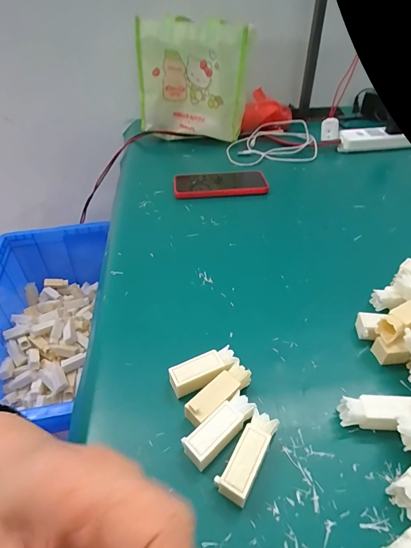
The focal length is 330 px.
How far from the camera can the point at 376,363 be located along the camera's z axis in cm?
31.5

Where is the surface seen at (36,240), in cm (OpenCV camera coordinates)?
(-44.1, -8.8, 86.3)

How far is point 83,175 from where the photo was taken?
1140 millimetres

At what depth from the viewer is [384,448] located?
25.4 centimetres

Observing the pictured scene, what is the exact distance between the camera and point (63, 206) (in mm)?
1230

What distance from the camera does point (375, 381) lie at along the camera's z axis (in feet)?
0.986

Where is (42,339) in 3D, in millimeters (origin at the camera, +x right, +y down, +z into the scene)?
(-366, 147, 741)

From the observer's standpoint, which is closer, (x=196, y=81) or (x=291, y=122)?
(x=196, y=81)

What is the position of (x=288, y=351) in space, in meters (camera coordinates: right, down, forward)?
(0.082, 0.076, 0.324)

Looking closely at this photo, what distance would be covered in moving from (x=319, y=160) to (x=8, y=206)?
1.022m

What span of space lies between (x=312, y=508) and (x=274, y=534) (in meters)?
0.031

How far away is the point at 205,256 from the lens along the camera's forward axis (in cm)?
44.1

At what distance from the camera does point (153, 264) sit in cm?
43.2

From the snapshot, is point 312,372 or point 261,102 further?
point 261,102

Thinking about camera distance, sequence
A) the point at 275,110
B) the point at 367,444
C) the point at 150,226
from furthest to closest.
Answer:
1. the point at 275,110
2. the point at 150,226
3. the point at 367,444

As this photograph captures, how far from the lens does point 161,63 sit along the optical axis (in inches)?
27.34

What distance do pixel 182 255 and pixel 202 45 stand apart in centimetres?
44.7

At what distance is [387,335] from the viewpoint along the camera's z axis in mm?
307

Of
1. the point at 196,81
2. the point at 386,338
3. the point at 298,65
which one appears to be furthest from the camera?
the point at 298,65

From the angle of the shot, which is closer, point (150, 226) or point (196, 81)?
point (150, 226)

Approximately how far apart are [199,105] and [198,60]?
0.089m

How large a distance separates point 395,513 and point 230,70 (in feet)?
2.356

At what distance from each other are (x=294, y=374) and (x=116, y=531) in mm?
235
